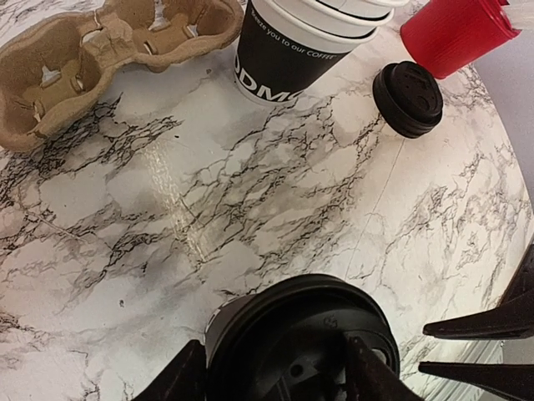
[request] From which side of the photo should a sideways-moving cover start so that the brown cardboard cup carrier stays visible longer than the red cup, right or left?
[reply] Right
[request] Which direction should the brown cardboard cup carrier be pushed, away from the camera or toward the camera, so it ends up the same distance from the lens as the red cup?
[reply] Away from the camera
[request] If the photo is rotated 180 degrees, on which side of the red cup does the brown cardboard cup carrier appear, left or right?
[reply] Right
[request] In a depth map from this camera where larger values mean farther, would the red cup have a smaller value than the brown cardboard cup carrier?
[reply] No
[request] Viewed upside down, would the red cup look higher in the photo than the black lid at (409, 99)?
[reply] No
